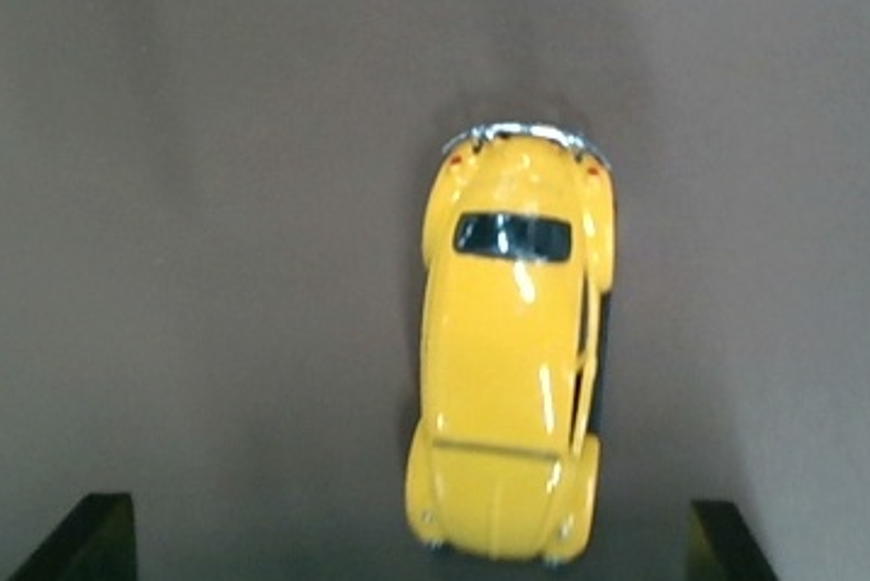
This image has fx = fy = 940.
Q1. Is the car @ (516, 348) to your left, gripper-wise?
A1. no

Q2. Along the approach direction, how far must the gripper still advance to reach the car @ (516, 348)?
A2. ~1.8 in

